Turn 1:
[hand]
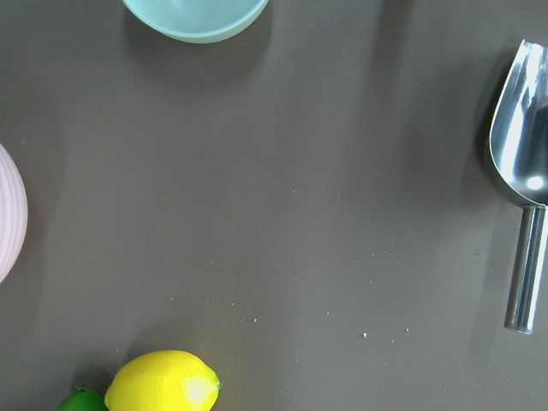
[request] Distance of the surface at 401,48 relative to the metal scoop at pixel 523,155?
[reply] Approximately 13.7 centimetres.
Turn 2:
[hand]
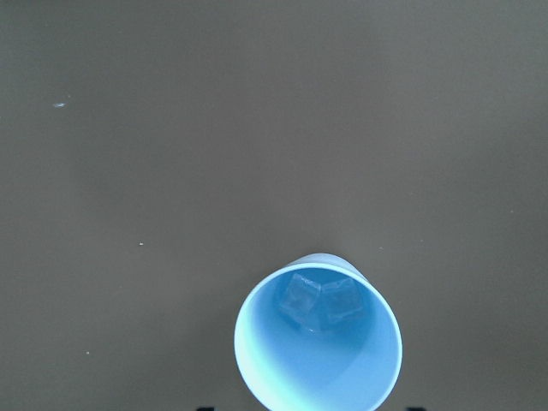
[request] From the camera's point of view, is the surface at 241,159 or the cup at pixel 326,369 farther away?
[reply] It's the surface at 241,159.
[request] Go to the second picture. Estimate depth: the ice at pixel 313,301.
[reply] Estimated at 26.3 centimetres.
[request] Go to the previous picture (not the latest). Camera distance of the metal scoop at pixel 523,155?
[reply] Maybe 32.7 centimetres.
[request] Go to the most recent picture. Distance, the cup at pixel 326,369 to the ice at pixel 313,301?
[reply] Around 4.7 centimetres, point to point.
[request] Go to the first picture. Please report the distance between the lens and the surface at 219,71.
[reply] I'd estimate 35.8 centimetres.
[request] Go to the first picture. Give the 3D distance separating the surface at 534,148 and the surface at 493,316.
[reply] That's roughly 14.8 centimetres.
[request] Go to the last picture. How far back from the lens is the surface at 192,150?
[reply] It's 27.3 centimetres away.
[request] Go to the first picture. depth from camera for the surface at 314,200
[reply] 35.4 centimetres.
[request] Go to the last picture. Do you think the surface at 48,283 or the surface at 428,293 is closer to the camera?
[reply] It's the surface at 428,293.
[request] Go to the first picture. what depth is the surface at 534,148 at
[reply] The depth is 32.9 centimetres.
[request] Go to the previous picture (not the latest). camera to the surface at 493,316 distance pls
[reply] The depth is 34.6 centimetres.
